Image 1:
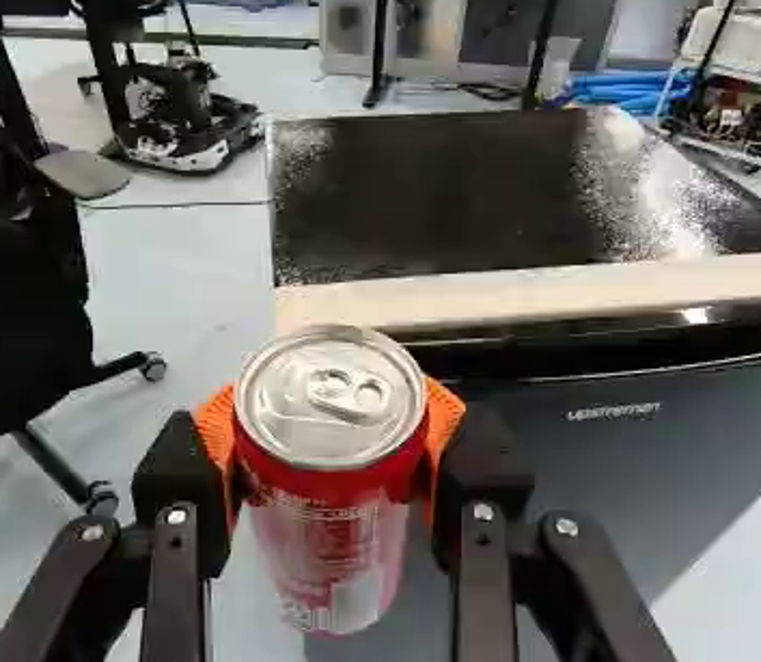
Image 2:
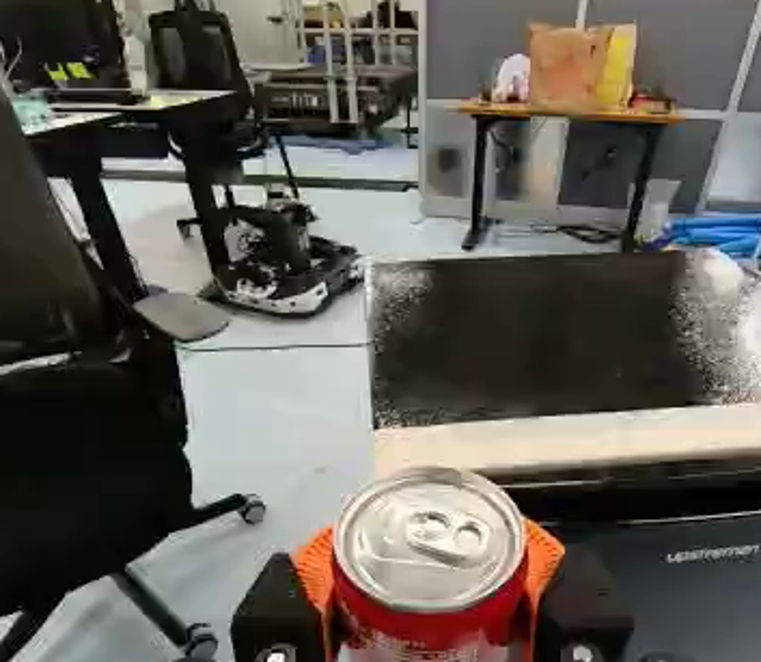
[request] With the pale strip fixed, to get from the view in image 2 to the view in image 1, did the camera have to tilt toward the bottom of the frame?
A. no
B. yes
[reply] B. yes
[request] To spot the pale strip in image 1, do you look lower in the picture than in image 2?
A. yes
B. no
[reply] B. no
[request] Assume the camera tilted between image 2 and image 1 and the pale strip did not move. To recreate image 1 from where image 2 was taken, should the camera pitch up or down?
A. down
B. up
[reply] A. down
